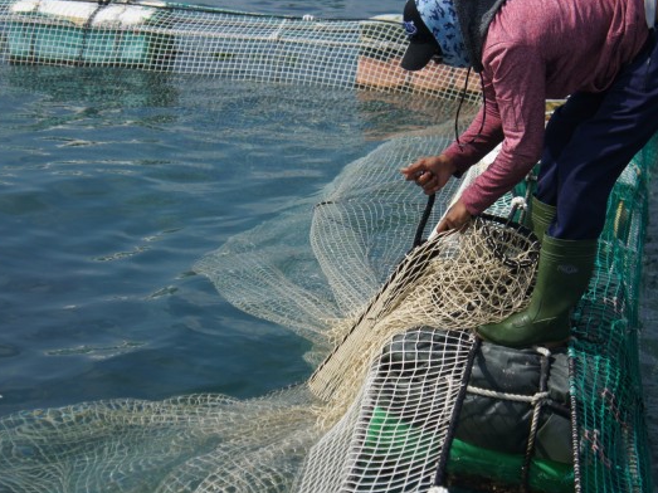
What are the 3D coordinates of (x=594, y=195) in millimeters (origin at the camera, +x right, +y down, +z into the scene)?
(876, -168, 3434)

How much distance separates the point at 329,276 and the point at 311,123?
3.46m

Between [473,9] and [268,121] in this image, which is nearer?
[473,9]

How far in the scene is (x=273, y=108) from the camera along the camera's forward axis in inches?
341

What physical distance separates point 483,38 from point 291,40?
20.9 feet

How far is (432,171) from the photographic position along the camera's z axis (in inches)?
146

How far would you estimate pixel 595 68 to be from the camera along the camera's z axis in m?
3.32

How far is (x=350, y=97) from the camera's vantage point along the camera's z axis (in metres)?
9.06

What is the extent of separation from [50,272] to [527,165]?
10.4 feet

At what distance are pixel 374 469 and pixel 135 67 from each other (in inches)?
279

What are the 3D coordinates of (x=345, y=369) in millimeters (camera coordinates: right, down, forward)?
(62, 463, 3945)

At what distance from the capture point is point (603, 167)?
3414 millimetres

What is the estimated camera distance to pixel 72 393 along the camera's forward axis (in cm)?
454

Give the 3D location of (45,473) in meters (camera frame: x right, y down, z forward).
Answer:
(-0.99, 0.79, 3.65)

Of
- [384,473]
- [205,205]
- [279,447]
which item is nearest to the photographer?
[384,473]

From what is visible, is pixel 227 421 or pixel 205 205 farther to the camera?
pixel 205 205

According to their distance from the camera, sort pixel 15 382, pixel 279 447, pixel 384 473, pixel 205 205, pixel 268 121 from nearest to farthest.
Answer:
pixel 384 473
pixel 279 447
pixel 15 382
pixel 205 205
pixel 268 121

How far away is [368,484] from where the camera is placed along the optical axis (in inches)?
118

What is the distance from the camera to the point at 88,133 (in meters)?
7.83

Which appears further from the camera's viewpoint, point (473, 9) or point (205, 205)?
point (205, 205)

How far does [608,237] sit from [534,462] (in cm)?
148

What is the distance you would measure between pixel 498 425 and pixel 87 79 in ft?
21.9

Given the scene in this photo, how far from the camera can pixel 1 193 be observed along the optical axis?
21.4 ft
